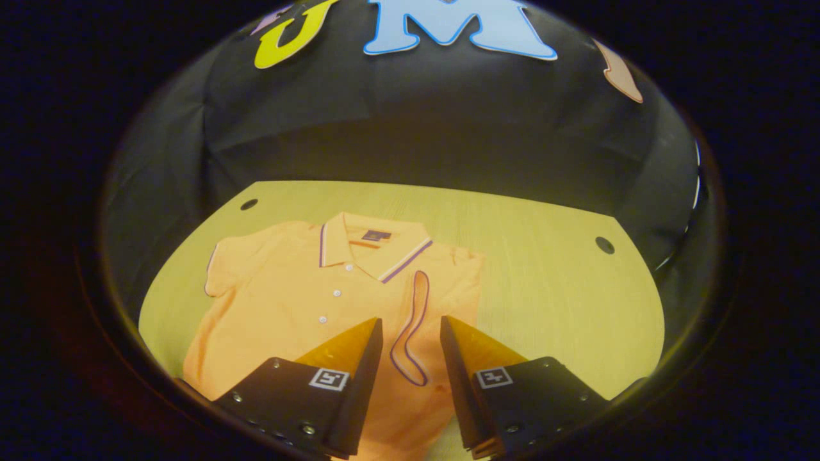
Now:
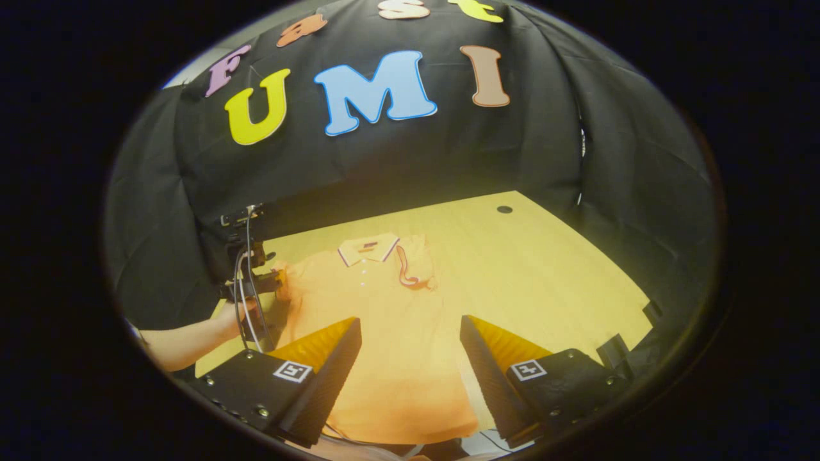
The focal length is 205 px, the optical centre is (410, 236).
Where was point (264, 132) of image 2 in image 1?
[286, 53]
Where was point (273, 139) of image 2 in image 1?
[295, 60]
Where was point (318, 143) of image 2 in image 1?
[348, 64]
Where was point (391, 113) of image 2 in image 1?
[476, 38]
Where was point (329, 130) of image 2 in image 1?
[369, 48]
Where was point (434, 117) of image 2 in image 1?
[548, 65]
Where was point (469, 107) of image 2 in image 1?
[599, 79]
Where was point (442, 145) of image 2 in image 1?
[551, 110]
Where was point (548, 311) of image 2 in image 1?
out of view
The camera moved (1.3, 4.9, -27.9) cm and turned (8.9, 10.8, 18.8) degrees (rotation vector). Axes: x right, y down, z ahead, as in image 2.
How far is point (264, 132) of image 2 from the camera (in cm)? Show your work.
Match in image 1: (286, 53)
Lens distortion: too large to triangulate
Estimated depth ≈ 46.5 cm
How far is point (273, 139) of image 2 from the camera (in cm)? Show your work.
Match in image 1: (295, 60)
Lens distortion: too large to triangulate
Estimated depth ≈ 49.2 cm
